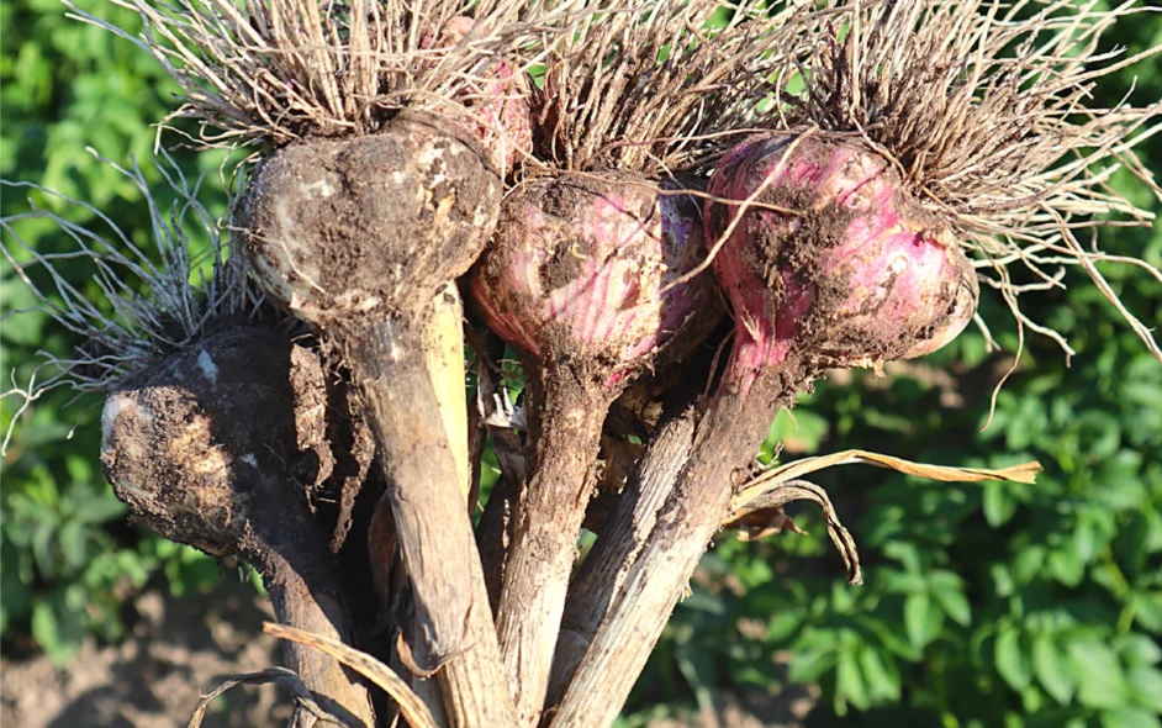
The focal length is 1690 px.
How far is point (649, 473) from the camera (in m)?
0.441
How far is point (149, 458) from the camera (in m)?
0.449
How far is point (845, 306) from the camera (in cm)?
40.9
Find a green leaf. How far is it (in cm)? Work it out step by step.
Location: (1052, 668)
Opposite edges: (1039, 634), (1066, 703)
Apparent span = sqrt((1066 - 1039)^2 + (703 - 634)^2) = 74 px
Physical span: about 3.5 cm
Depth = focal length * physical span / apparent span = 1690 * 3.5 / 74 = 79.9 cm
